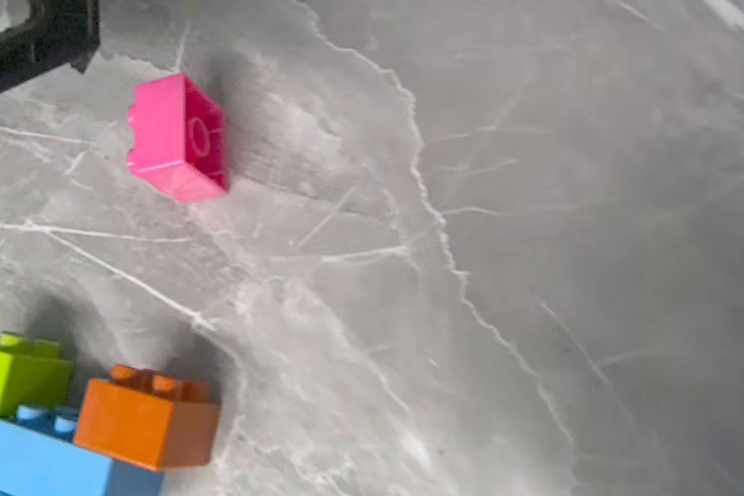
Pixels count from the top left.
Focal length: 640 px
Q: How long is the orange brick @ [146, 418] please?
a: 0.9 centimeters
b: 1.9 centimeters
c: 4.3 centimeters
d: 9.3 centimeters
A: c: 4.3 centimeters
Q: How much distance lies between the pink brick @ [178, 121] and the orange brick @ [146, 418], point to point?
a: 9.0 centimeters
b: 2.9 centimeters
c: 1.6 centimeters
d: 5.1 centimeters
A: a: 9.0 centimeters
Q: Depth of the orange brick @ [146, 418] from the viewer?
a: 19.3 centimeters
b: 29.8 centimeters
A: a: 19.3 centimeters
